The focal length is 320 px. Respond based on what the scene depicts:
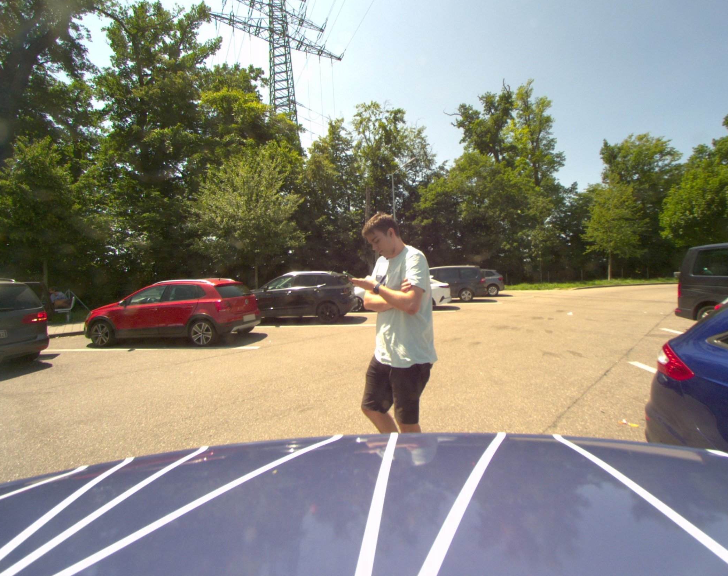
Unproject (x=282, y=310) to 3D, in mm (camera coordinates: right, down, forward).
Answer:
(-2356, 662, 9868)

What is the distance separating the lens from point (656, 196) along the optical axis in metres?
33.2

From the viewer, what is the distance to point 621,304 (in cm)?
1213

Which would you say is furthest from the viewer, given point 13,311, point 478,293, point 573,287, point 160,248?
point 160,248

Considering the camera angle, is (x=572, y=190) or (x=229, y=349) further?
(x=572, y=190)

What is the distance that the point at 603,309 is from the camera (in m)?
11.1

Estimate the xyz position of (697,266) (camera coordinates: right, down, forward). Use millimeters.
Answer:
(7225, -455, 6123)

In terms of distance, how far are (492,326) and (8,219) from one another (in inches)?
689

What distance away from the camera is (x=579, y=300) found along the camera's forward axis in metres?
14.2

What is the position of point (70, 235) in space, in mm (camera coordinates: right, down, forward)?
(-11443, -2097, 13731)

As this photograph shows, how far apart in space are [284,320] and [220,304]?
2741 millimetres

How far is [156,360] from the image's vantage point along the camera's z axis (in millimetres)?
6989

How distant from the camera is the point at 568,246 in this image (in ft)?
108

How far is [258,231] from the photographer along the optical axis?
1670 centimetres

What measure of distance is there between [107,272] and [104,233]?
7.50 meters

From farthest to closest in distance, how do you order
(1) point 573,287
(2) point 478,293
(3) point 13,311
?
(1) point 573,287 > (2) point 478,293 > (3) point 13,311

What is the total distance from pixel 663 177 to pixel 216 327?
49.4 meters

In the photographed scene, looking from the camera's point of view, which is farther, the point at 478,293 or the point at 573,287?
the point at 573,287

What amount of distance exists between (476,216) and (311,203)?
44.2 feet

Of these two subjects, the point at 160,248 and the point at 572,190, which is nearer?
the point at 160,248

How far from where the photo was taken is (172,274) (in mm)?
21665

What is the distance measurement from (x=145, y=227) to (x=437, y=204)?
72.3 feet

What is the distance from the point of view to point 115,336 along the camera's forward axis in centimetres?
771
